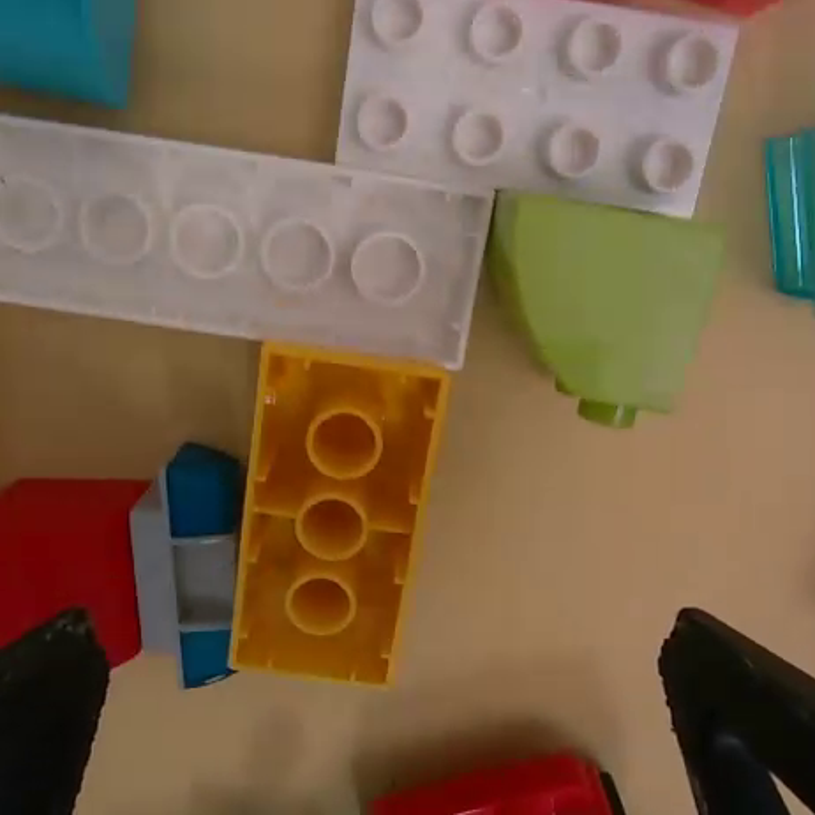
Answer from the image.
If a visual-servo error is the yellow block at pixel [346, 422]'s pixel position minus the red block at pixel [44, 549]'s, does the x part of that error point right or left? right
Is the green block at pixel [609, 286] the wrong answer to 'which is more to the right in this image, the green block at pixel [609, 286] or the yellow block at pixel [346, 422]?' no
With y pointing up, when moving the mouse from the yellow block at pixel [346, 422] to the red block at pixel [44, 549], is the vertical offset negative or positive? negative
Suppose a coordinate system puts the red block at pixel [44, 549] at a lower x than the green block at pixel [609, 286]. Toward which image side, right or left, does x increase? right
